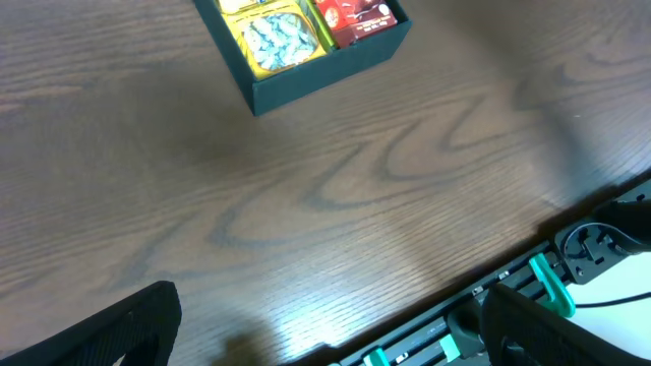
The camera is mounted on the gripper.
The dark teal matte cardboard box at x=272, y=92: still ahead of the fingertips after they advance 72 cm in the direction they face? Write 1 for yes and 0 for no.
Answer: 0
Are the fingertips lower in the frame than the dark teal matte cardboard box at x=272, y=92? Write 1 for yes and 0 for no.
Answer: 1
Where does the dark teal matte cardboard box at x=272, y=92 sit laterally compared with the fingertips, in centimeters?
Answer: left by 6.1
